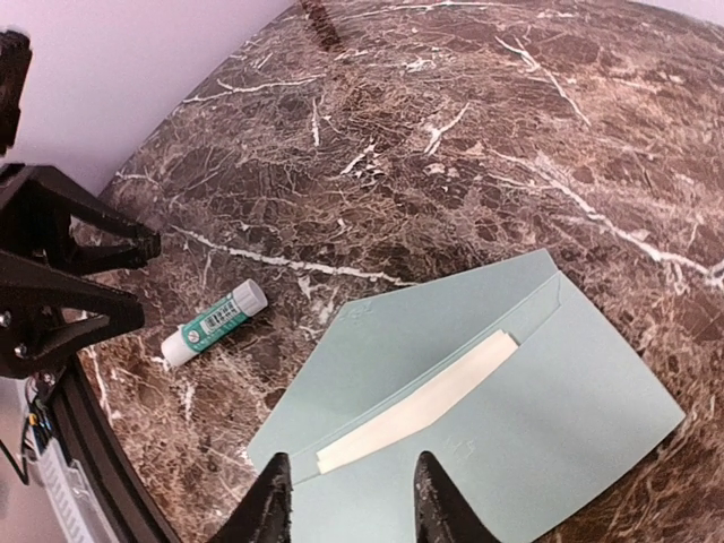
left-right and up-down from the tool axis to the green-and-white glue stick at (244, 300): Left 75 mm and down 42 mm.
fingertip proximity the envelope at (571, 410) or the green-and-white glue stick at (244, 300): The envelope.
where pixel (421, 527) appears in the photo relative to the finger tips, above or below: Below.
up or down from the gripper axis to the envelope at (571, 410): Down.
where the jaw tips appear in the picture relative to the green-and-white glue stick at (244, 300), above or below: Below.
